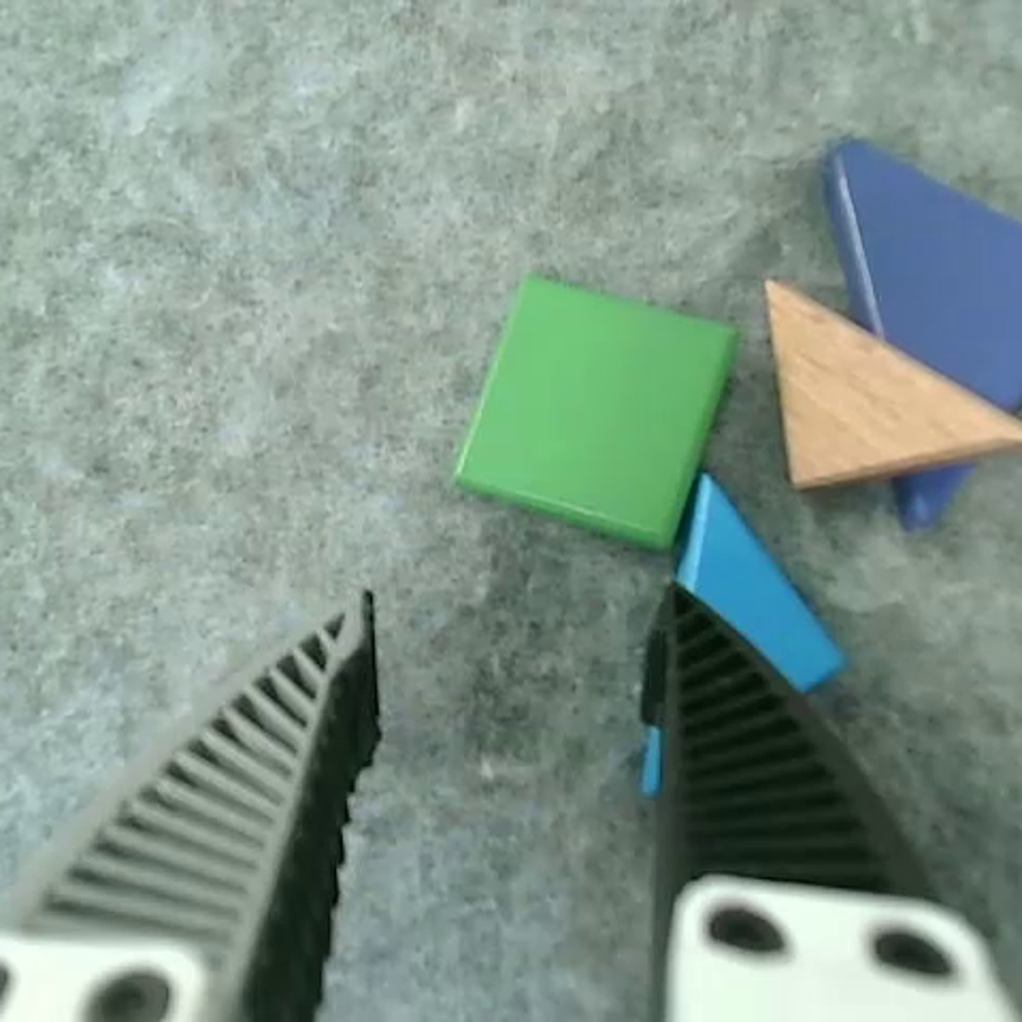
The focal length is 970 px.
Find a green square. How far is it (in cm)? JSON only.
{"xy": [605, 384], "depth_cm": 13.6}
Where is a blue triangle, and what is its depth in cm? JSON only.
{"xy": [961, 286], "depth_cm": 13.6}
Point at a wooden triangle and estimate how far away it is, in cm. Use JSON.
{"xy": [871, 414], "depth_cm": 12.6}
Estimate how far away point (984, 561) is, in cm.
13.7
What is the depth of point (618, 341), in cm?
13.7
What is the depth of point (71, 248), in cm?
15.7
